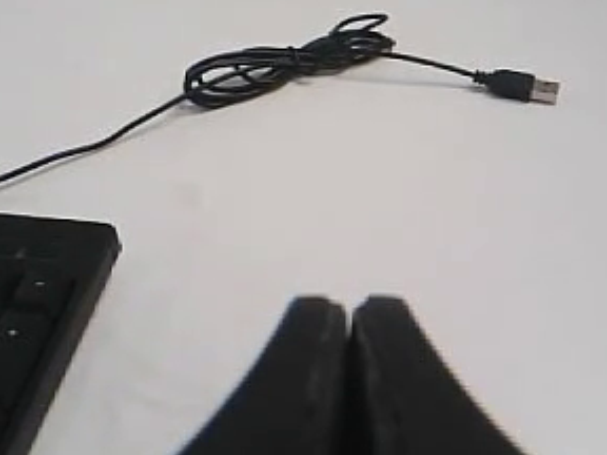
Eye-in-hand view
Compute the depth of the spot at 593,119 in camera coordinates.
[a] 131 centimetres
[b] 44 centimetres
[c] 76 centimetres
[b]
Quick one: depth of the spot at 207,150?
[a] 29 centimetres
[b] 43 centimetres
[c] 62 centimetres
[b]
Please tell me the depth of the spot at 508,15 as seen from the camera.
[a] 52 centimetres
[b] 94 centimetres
[a]
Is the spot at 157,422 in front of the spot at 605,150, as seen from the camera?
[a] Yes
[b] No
[a]
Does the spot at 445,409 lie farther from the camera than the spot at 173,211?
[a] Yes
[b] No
[b]
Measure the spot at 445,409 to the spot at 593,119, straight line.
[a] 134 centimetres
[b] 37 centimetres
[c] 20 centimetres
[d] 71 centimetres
[b]
